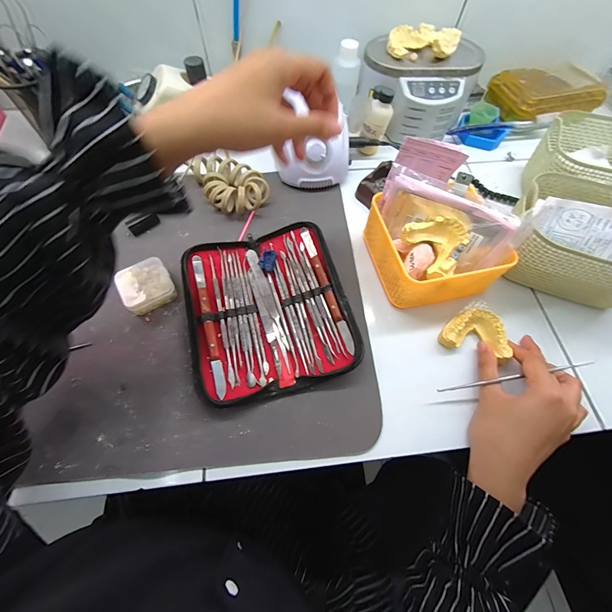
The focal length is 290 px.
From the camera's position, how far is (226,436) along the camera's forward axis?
11.30 inches

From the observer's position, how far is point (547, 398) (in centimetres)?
25.6

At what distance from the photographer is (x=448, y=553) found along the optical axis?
280mm

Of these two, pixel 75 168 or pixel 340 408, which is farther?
pixel 340 408

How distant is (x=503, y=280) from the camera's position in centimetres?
38.0

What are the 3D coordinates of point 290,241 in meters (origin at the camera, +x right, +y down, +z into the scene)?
(-0.020, -0.082, 0.374)

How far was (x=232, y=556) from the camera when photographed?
0.27 m

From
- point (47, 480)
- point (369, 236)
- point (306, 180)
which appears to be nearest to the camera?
point (47, 480)

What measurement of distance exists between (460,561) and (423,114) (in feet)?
1.78

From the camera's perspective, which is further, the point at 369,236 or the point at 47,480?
the point at 369,236

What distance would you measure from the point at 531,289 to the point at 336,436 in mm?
307

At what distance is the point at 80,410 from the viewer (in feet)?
0.96

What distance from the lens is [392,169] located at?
13.23 inches

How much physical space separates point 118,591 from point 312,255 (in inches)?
12.92

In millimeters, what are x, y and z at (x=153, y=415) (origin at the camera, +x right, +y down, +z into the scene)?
(-151, 109, 292)

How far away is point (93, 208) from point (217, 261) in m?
0.17

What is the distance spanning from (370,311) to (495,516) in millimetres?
219

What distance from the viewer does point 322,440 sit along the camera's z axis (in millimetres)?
289

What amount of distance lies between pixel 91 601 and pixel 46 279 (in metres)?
0.21

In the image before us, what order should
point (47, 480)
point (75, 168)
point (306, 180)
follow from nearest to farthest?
point (75, 168) < point (47, 480) < point (306, 180)

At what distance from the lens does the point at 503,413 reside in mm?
272

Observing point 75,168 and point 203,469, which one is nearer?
point 75,168

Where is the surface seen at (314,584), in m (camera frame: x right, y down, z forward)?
(0.012, 0.366, 0.387)
